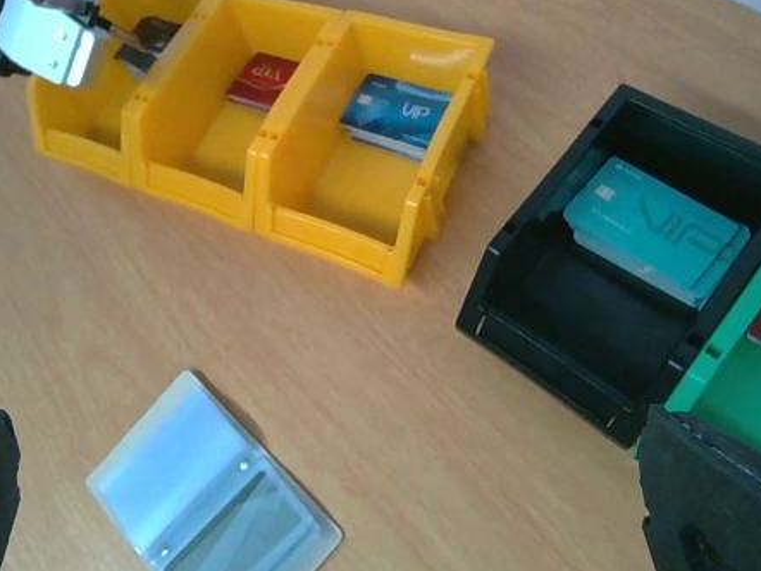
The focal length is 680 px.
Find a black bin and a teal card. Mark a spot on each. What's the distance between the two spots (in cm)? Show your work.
Black bin: pixel (584, 320), depth ≈ 43.9 cm
Teal card: pixel (655, 226), depth ≈ 42.1 cm
Gap across the image ≈ 7.2 cm
Depth gap = 43.9 − 42.1 = 1.8 cm
Total distance = √(gap across the image² + depth gap²) = √(7.2² + 1.8²) = 7.4 cm
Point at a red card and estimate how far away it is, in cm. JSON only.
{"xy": [266, 76], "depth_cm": 59.4}
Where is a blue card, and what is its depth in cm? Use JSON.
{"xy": [393, 112], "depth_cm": 52.8}
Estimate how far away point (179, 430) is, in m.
0.47
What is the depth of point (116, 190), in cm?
59.3
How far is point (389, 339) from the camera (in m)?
0.46
